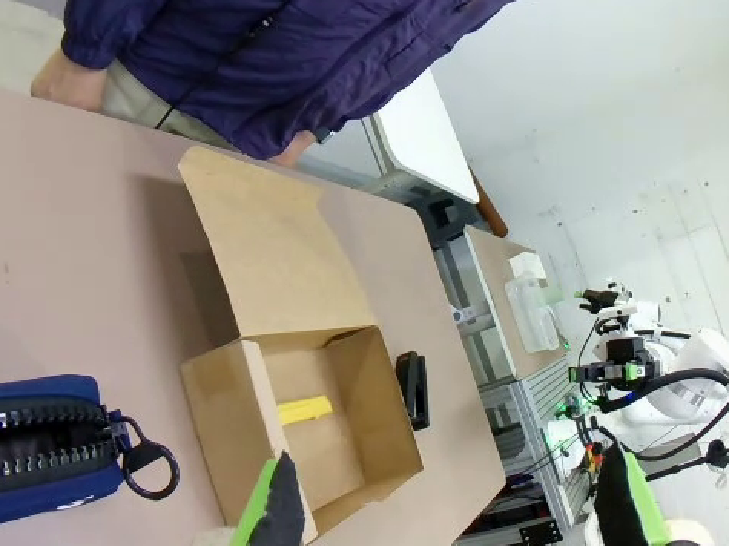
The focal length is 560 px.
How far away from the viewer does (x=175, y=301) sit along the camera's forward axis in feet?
1.708

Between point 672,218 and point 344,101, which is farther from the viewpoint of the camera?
point 672,218

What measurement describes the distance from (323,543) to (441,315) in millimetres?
577

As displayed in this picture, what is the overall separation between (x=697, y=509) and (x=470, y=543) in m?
1.899

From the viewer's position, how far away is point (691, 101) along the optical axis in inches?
112.14

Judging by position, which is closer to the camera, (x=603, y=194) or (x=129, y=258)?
(x=129, y=258)

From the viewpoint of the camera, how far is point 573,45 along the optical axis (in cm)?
241.6

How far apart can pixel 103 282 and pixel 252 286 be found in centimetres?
13.6

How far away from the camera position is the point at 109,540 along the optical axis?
36.2 cm

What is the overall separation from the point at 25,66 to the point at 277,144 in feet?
4.463

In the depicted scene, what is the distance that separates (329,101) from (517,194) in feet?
9.648

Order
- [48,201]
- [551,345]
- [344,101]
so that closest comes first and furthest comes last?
[48,201] → [344,101] → [551,345]

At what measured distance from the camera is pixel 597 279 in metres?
3.159

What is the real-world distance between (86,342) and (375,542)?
417 mm

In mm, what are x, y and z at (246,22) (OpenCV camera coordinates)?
(-129, -265, 541)

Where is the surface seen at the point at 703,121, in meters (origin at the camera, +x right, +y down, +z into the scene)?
(2.012, -0.939, 2.819)

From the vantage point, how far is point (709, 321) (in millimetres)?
2821

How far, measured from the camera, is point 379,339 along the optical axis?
656 mm

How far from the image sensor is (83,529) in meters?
0.348

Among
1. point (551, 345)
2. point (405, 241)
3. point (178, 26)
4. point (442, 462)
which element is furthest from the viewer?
point (551, 345)

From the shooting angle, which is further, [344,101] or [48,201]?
[344,101]

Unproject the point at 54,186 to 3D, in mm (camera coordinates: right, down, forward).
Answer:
(-277, -78, 438)

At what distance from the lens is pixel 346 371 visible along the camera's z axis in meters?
0.681
